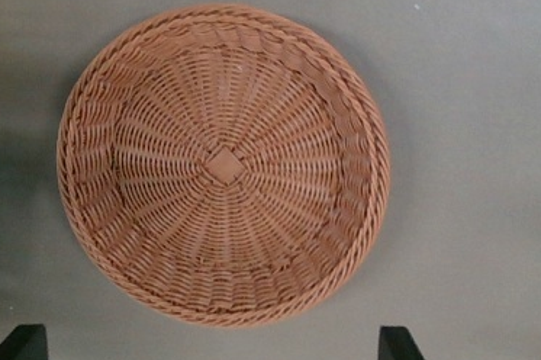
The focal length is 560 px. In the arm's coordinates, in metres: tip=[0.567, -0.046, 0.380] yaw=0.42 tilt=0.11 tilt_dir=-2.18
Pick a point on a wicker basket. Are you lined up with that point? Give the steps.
Wicker basket: at (224, 161)
Going straight down, the gripper lands at: (280, 124)
Offset right in the image: about -0.052 m
Offset up in the image: about -0.036 m
Image right, in the arm's axes = (cos(yaw), sin(yaw)) = (cos(0.42), sin(0.42)) = (0.913, 0.408)
Image up, in the arm's axes = (-sin(yaw), cos(yaw)) = (-0.408, 0.913)
Move = offset right * image right + offset up * image up = -0.052 * (0.913, 0.408) + (-0.036) * (-0.408, 0.913) = (-0.033, -0.054) m
New position = tip + move = (0.567, -0.046) + (-0.033, -0.054) = (0.534, -0.100) m
Length of the move = sqrt((-0.033)^2 + (-0.054)^2) = 0.063 m
Lined up (within 0.02 m)? 0.063 >= 0.02, so no
